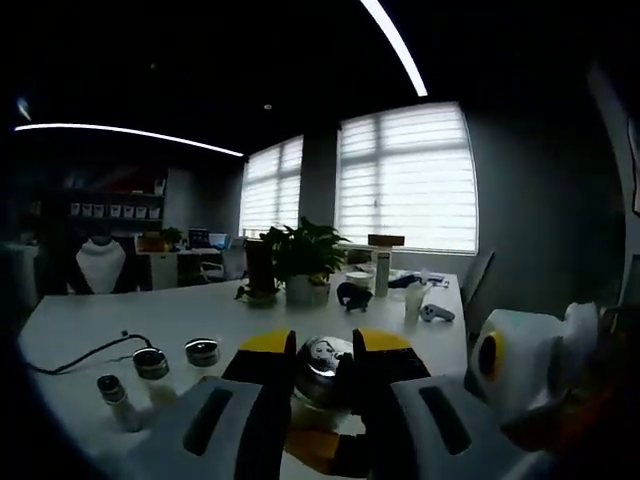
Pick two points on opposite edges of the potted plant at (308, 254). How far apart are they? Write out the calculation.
Physical size: about 33.4 cm
Edge pixels: (299, 227), (325, 301)
Apparent size = sqrt((325 - 299)^2 + (301 - 227)^2) = 78 px
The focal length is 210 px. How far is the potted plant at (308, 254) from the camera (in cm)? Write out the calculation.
Distance from the camera = focal length * physical size / apparent size = 210 * 33.4 / 78 = 89.9 cm
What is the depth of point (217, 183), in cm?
470.8
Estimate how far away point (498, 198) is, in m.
1.497
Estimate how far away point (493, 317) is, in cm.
8.4
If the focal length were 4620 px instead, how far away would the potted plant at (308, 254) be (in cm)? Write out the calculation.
Distance from the camera = focal length * physical size / apparent size = 4620 * 33.4 / 78 = 1978.3 cm
